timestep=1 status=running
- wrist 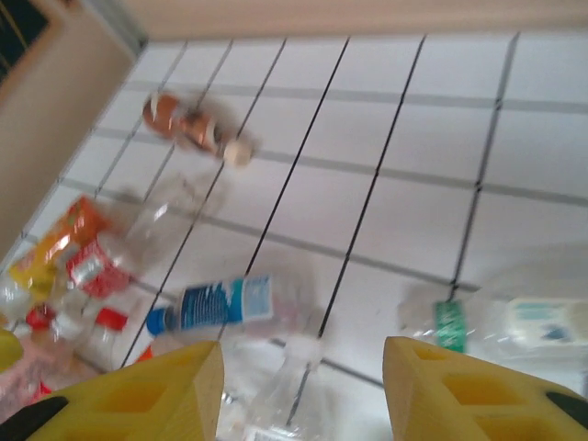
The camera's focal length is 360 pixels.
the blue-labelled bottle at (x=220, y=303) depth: 32 centimetres
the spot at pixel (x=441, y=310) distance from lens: 27 centimetres
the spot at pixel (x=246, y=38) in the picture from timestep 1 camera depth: 58 centimetres
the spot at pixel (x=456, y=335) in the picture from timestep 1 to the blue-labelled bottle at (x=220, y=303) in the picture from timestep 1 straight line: 19 centimetres
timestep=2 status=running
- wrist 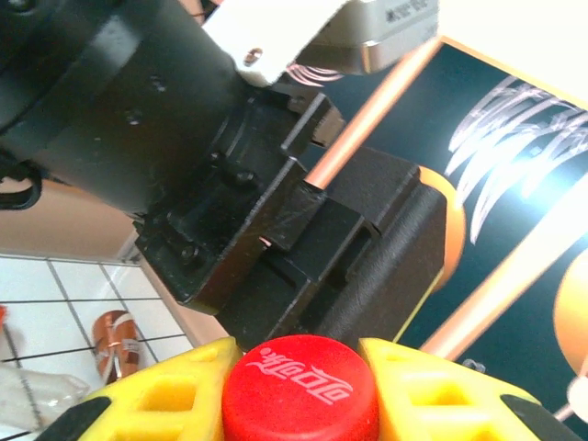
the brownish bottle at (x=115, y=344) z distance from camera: 51 centimetres
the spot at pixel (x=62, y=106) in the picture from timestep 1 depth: 63 centimetres
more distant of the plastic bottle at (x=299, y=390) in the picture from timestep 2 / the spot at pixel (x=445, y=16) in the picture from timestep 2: the spot at pixel (x=445, y=16) in the picture from timestep 2
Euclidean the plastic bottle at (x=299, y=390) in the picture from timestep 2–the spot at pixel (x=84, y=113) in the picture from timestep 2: 7 centimetres
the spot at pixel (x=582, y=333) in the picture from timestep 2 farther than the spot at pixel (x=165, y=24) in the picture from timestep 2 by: 40 centimetres
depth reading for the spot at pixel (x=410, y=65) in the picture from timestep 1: 44 centimetres
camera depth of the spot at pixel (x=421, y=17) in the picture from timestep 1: 46 centimetres
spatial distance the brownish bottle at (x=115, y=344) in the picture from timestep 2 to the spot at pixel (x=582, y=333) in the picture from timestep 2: 64 centimetres
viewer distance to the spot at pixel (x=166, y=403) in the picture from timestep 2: 6 centimetres
